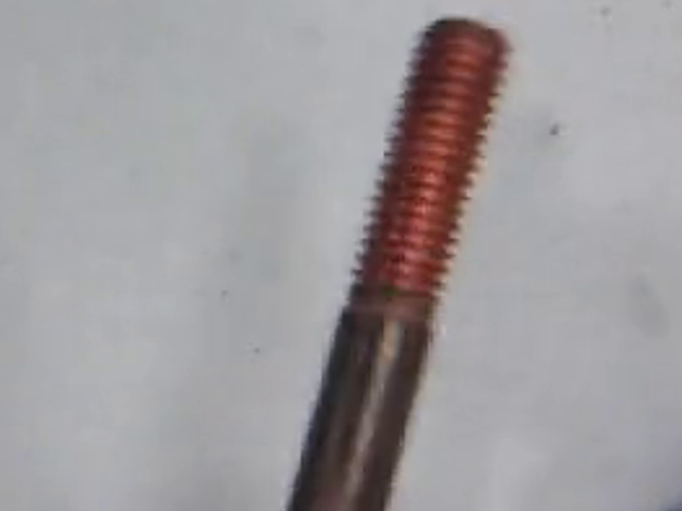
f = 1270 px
The copper bolt seen at 372,403 vs the point at 667,322, which is nearer the lens? -> copper bolt seen at 372,403
camera to the point at 234,434 distance pls
In centimeters, please. Just the number. -> 18.6
Depth of the point at 504,312 from the viewer (centimeters)? Just the number. -> 19.0
What's the depth of the point at 610,99 in this frame (centimeters)? Just the number. -> 18.8
Find the distance between the point at 566,460 and the camera. In centimeters, please. Just the number. -> 19.6
Checking: how far is the point at 488,247 from my camera right now (centimeters)? Just the number. -> 18.8
The point at 504,312 is how far from the copper bolt seen at 372,403 (centimeters)? Just the number. -> 8.2
Tell me the distance from the camera to the point at 426,457. In centimeters, please. Just the number. -> 19.2
